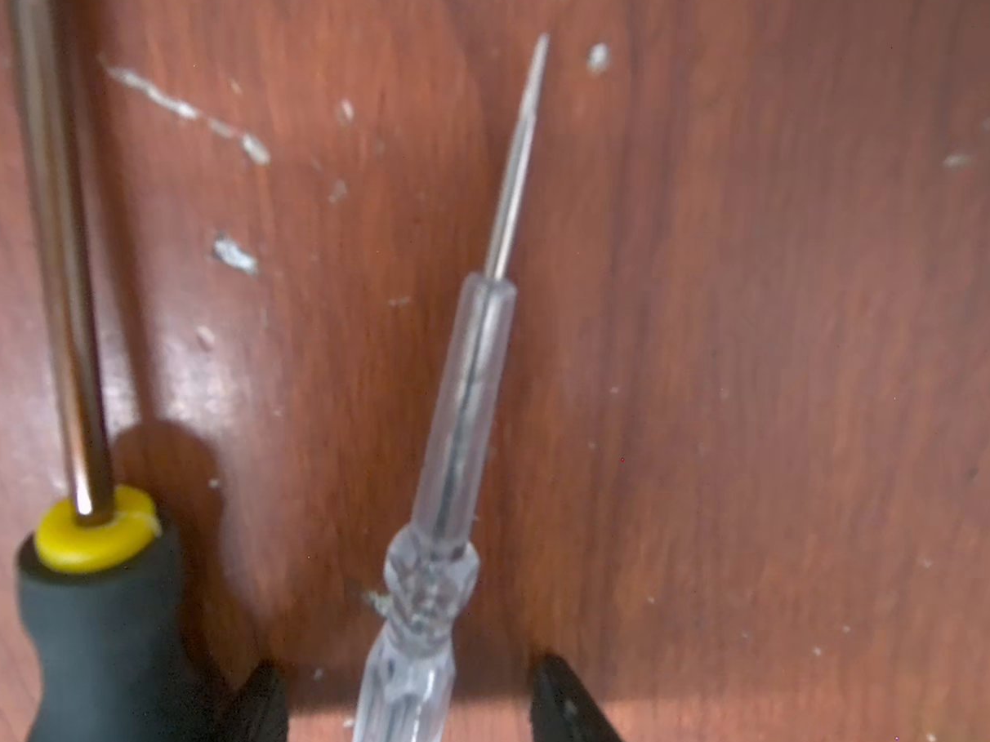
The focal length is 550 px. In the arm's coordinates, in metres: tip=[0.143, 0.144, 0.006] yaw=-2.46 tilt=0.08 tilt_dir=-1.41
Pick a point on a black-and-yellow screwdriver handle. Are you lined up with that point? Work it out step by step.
Black-and-yellow screwdriver handle: at (99, 704)
Going straight down, the gripper lands at: (425, 696)
Error right in the picture ≈ -0.043 m
Error up in the picture ≈ 0.020 m
Picture right, in the arm's axes = (cos(yaw), sin(yaw)) = (cos(-2.46), sin(-2.46)) = (-0.777, -0.630)
Picture up, in the arm's axes = (-sin(yaw), cos(yaw)) = (0.630, -0.777)
Move = error right × picture right + error up × picture up = -0.043 × (-0.777, -0.630) + 0.020 × (0.630, -0.777) = (0.046, 0.012) m
New position = tip + move = (0.143, 0.144) + (0.046, 0.012) = (0.189, 0.156) m
Distance to move = √(0.046² + 0.012²) = 0.048 m
Lined up (within 0.02 m)? 0.048 ≥ 0.02, so no
